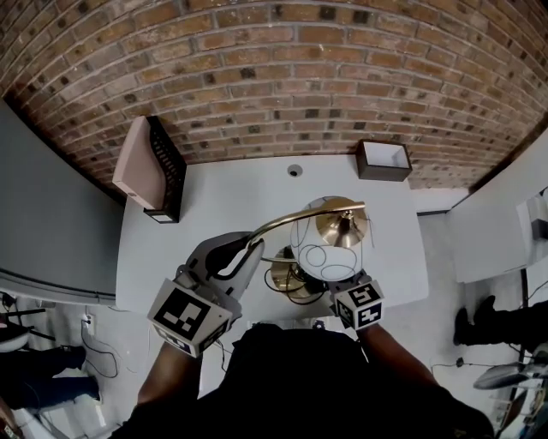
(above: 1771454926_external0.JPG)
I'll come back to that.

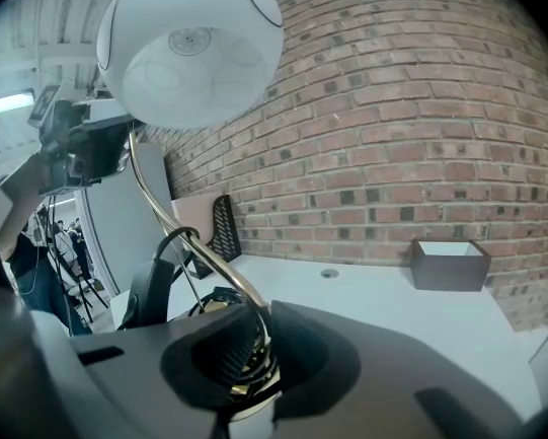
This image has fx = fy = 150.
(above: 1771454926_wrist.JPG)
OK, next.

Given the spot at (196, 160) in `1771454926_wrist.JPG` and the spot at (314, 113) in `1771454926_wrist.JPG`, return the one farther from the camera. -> spot at (196, 160) in `1771454926_wrist.JPG`
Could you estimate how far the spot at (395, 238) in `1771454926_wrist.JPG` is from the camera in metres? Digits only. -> 0.406
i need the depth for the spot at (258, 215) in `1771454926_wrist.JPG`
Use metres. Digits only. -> 0.647
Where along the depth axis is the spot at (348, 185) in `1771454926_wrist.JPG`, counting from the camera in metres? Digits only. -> 0.448
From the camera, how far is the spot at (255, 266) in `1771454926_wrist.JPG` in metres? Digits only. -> 0.609
